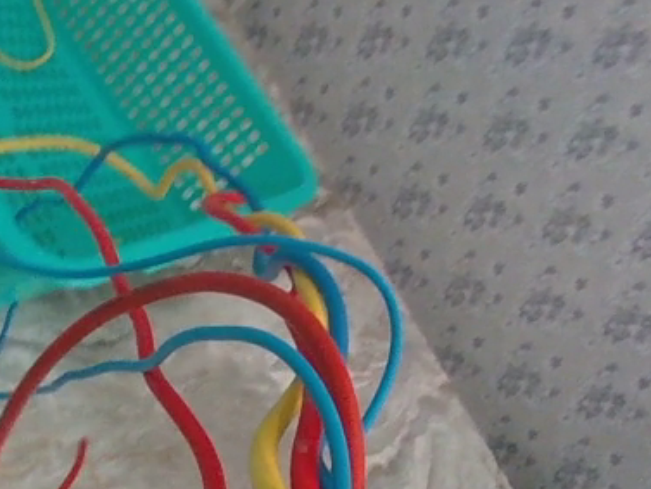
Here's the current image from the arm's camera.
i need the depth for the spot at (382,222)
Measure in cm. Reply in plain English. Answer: Roughly 80.1 cm.
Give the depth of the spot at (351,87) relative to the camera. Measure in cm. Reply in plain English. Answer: The depth is 80.6 cm.
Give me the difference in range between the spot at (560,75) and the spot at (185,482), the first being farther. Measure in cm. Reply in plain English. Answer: By about 28.6 cm.
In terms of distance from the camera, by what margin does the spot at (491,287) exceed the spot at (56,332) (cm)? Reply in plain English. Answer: Around 34.6 cm deeper.
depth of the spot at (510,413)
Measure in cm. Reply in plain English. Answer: I'd say 73.7 cm.
